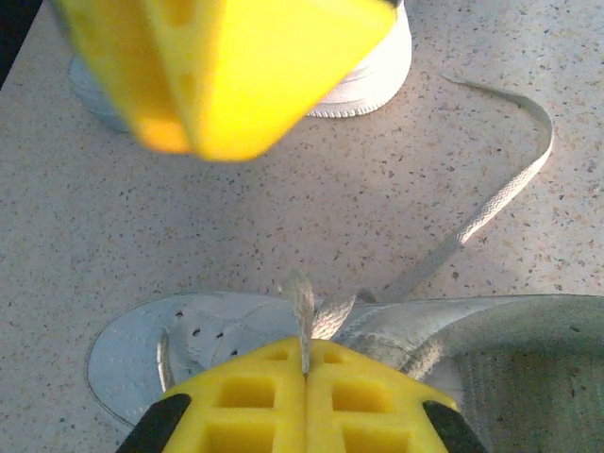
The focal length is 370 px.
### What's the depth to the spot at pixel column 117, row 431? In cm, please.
23.3 cm from the camera.

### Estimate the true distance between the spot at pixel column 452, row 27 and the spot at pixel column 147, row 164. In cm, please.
Around 25.2 cm, point to point.

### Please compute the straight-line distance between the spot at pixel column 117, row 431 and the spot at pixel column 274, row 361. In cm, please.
The distance is about 21.9 cm.

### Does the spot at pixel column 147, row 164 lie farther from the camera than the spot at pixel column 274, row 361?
Yes

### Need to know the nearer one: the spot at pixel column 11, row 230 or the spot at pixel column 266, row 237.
It looks like the spot at pixel column 266, row 237 is nearer.

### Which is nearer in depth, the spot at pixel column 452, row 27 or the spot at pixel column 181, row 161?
The spot at pixel column 452, row 27 is nearer the lens.

